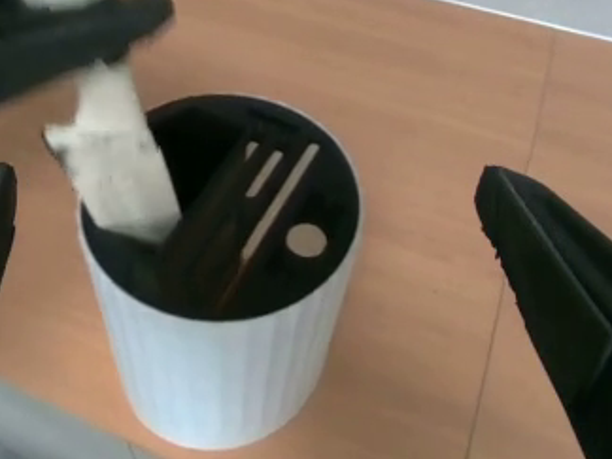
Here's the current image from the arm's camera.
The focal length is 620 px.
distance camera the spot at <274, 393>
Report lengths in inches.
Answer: 15.0 inches
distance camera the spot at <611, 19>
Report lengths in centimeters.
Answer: 69.8 centimeters
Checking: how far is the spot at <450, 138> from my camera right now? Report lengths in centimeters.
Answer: 64.5 centimeters
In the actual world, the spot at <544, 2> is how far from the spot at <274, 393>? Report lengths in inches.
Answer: 21.8 inches
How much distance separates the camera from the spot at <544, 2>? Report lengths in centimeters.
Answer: 70.7 centimeters
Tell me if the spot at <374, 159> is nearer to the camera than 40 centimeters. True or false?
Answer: false
